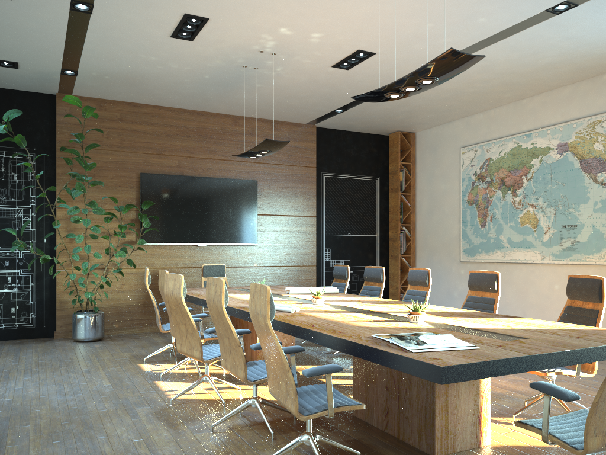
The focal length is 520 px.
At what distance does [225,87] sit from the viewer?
7.70 metres

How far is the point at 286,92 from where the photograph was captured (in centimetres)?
790

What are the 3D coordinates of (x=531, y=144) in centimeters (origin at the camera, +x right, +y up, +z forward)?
(354, 165, 811)

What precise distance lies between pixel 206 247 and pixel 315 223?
219cm

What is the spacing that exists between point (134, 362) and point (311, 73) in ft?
14.3

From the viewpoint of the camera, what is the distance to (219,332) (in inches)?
156

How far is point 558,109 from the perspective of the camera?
25.3 feet

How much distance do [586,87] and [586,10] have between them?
2.37 m

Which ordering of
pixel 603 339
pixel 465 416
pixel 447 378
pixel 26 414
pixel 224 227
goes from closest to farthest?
pixel 447 378 → pixel 603 339 → pixel 465 416 → pixel 26 414 → pixel 224 227

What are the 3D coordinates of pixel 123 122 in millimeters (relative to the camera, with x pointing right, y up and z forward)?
(-2863, 2058, 8383)

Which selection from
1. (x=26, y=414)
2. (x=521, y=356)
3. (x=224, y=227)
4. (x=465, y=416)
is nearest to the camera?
(x=521, y=356)

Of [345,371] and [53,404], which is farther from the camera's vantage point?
[345,371]

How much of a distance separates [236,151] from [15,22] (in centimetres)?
423

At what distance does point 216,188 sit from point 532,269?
530 centimetres

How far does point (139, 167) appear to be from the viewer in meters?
8.49

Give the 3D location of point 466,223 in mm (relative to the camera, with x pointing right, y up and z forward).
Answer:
(2913, 500, 9332)

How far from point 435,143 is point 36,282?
24.2 ft

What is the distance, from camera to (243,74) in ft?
23.4

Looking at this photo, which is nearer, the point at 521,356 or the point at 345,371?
the point at 521,356

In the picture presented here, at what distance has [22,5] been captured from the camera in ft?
16.8

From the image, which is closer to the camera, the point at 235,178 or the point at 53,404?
the point at 53,404

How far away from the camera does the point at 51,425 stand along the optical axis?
395cm

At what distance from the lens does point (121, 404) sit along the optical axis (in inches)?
177
